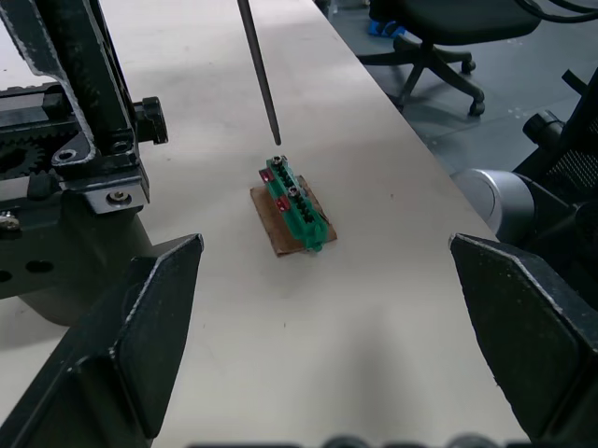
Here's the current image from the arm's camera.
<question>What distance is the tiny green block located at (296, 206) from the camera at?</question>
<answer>roughly 6.3in</answer>
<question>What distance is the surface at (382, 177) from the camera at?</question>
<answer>roughly 7.5in</answer>
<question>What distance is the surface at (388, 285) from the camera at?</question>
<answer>roughly 5.9in</answer>
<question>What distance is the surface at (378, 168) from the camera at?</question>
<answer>roughly 7.6in</answer>
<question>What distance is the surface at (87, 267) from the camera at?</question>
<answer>roughly 3.8in</answer>
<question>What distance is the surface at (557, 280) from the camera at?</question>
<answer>roughly 2.7in</answer>
